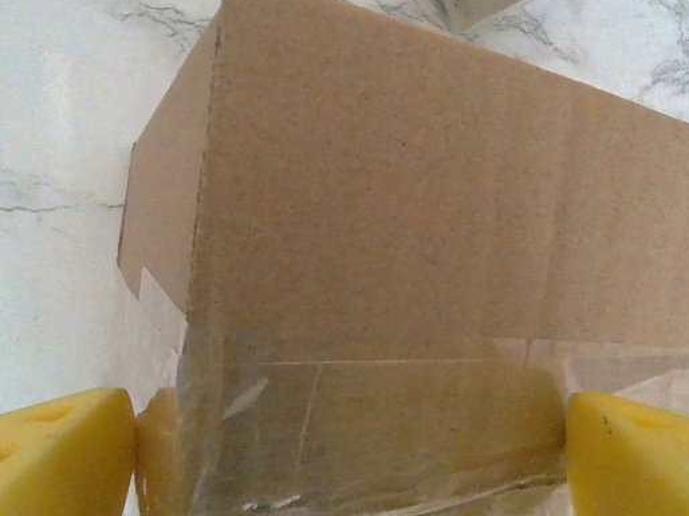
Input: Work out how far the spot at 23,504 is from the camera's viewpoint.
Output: Looks like 6.4 centimetres.
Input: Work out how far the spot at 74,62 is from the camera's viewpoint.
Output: I'd estimate 19.6 centimetres.
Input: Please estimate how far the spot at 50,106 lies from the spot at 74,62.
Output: approx 1.9 centimetres
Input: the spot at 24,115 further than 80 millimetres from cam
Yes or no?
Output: yes
